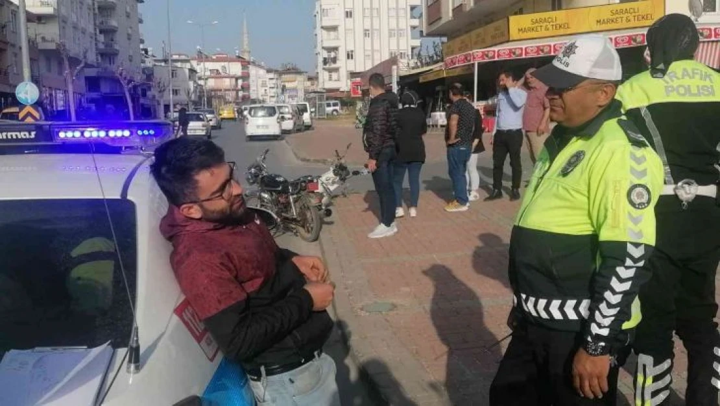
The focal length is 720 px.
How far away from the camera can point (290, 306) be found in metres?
2.31

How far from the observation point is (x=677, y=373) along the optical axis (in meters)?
4.11

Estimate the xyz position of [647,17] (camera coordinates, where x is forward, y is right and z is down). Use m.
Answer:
(22.70, 9.11, -5.86)

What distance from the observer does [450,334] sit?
16.5 ft

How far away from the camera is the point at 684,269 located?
9.81 feet

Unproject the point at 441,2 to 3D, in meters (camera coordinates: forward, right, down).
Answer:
(38.06, 4.32, -10.61)

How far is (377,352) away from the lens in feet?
15.8

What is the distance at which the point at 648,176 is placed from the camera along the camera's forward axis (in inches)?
90.8

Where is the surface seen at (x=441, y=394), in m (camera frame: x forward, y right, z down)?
(4.10, 0.47, 1.09)

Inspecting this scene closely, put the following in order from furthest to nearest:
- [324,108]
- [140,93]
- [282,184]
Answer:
[324,108] > [140,93] > [282,184]

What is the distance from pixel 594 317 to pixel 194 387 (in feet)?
4.20

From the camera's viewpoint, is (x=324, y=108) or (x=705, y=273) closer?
(x=705, y=273)

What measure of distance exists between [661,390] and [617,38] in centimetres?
2086

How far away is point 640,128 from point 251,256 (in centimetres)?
171

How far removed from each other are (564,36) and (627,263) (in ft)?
78.1

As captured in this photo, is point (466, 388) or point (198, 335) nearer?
point (198, 335)

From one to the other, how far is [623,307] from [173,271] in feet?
4.76

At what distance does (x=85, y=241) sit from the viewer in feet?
8.34

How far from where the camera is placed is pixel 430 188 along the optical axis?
12703 mm

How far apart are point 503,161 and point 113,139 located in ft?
23.9

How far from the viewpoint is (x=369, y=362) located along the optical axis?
466 cm

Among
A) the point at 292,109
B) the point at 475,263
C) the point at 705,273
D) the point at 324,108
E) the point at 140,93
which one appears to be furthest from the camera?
the point at 324,108

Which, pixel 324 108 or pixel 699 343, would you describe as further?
pixel 324 108
